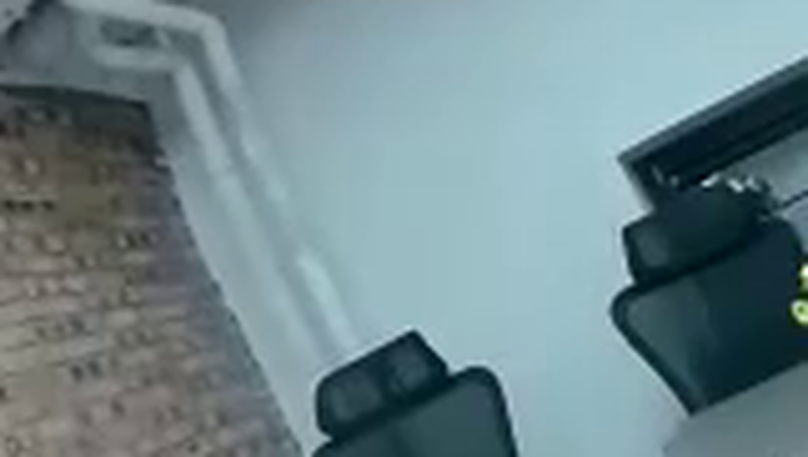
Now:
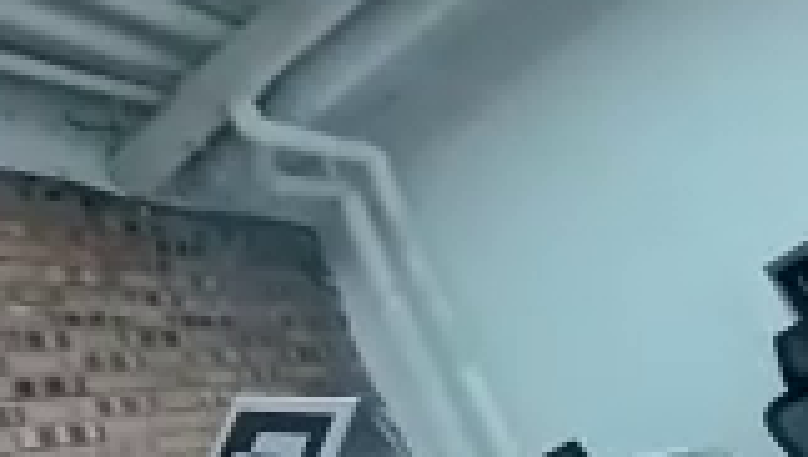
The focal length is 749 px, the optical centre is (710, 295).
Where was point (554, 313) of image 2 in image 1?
[398, 198]
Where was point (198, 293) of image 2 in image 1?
[18, 176]
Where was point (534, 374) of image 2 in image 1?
[375, 263]
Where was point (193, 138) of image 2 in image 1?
[13, 6]
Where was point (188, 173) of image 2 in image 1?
[8, 44]
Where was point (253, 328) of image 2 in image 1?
[78, 213]
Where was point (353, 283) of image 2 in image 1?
[186, 163]
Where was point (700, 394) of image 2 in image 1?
[546, 286]
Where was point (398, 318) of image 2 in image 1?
[233, 201]
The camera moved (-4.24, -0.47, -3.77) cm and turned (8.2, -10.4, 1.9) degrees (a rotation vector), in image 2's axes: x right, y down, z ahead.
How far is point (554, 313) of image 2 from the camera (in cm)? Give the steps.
Same point in image 1: (398, 198)
Lens distortion: too large to triangulate
Depth by eye ≈ 235.7 cm
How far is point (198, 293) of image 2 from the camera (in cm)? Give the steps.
Same point in image 1: (18, 176)
Lens distortion: too large to triangulate
Depth by eye ≈ 193.9 cm
